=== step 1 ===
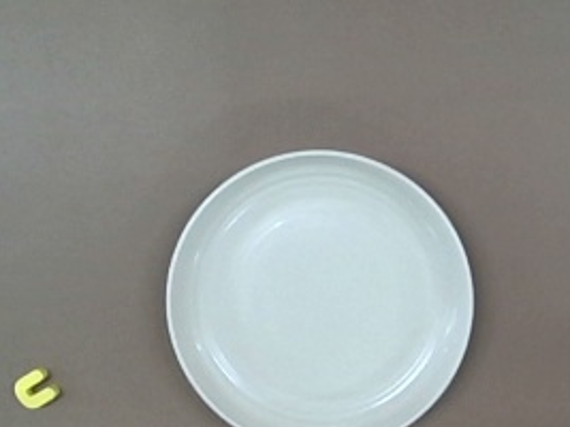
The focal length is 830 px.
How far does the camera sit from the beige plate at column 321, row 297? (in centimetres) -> 55.3
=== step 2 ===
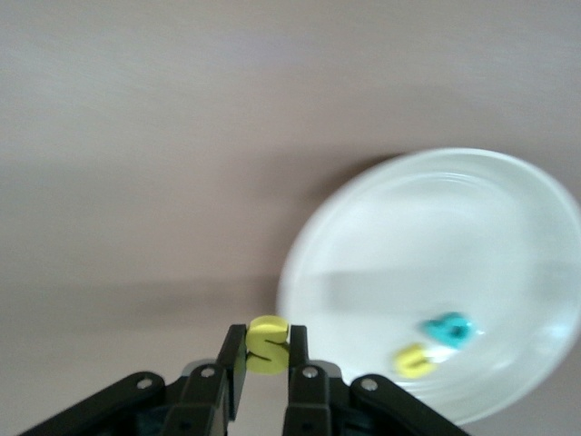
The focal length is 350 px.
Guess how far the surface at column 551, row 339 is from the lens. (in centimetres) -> 23.7
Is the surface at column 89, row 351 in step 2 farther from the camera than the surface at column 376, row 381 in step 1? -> Nope.
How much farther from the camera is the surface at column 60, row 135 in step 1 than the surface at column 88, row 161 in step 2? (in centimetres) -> 35.8
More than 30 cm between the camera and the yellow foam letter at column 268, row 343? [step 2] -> Nope.
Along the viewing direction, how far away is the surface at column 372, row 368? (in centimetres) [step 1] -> 55.1
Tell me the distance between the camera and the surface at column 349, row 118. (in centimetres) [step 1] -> 55.1
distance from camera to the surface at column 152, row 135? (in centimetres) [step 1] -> 56.4
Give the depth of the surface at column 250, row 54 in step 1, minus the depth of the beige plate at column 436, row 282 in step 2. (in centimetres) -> 31.5
